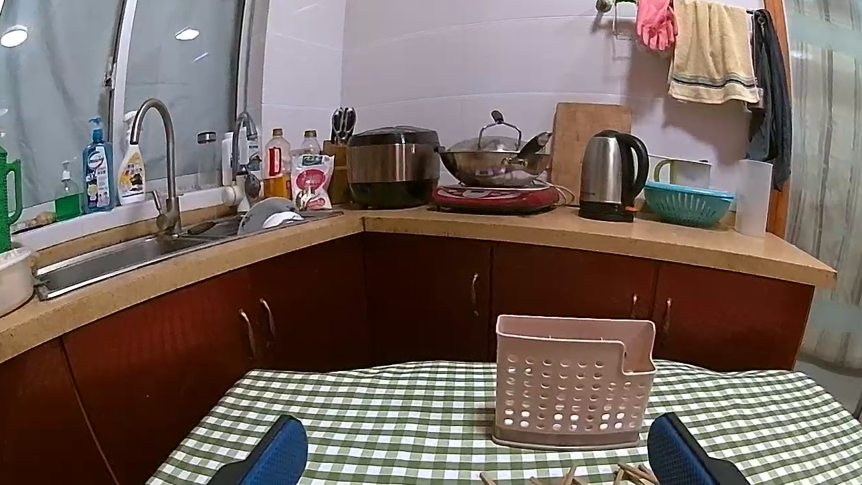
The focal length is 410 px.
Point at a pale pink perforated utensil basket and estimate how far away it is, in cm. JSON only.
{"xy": [573, 380], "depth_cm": 43.6}
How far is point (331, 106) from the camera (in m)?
1.543
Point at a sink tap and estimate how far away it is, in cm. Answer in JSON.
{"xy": [168, 220], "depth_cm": 84.8}
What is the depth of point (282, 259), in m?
0.799
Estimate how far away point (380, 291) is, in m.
1.080
